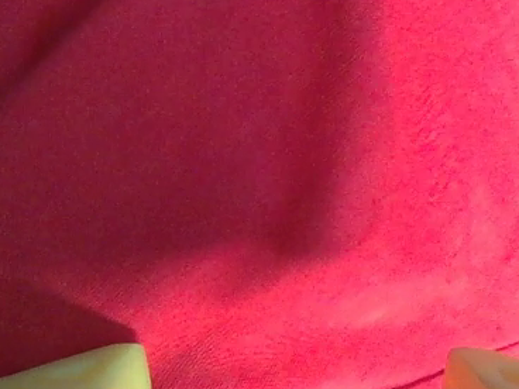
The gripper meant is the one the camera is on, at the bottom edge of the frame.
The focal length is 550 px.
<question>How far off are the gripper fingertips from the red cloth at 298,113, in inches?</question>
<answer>Approximately 1.8 in.</answer>
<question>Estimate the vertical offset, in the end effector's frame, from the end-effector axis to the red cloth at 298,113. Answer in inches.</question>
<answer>Up: 1.4 in.</answer>
